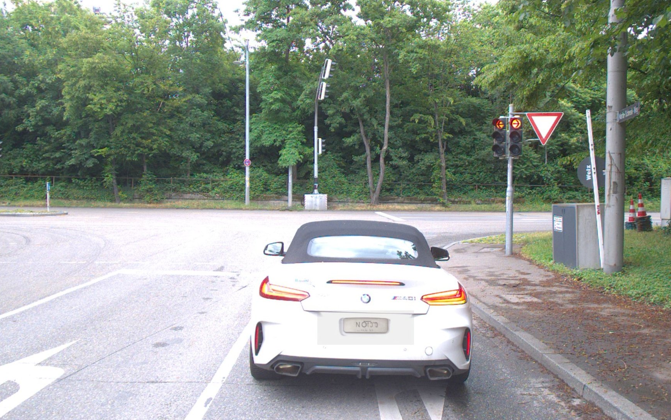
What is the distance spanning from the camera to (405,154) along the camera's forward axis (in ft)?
131

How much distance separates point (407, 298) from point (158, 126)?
38205 mm

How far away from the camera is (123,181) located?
41809 millimetres

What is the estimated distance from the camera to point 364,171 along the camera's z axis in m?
41.3

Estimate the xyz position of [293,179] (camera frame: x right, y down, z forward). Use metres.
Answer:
(-2.79, -1.98, 42.01)

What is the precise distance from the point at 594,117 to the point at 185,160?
28.1 meters

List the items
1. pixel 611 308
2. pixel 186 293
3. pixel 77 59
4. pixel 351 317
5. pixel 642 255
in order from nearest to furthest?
1. pixel 351 317
2. pixel 611 308
3. pixel 186 293
4. pixel 642 255
5. pixel 77 59

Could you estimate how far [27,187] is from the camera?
134 ft

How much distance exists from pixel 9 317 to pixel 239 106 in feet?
127

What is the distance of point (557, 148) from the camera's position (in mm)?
41286

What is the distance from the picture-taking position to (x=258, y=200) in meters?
40.7

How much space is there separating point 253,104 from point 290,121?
4716mm

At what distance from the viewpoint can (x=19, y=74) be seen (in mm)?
41707

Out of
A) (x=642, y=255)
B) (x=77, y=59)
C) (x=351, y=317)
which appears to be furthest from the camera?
(x=77, y=59)

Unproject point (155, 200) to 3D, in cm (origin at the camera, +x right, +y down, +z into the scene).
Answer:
(-1132, -57, 3955)

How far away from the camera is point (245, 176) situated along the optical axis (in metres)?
42.2

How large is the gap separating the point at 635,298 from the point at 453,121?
34097 mm

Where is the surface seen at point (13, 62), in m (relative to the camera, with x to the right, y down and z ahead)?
(-19.73, -8.64, 38.66)

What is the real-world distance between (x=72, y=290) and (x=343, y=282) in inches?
259

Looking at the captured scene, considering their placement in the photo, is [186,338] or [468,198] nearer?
[186,338]

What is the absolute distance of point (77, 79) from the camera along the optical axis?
36.9 meters
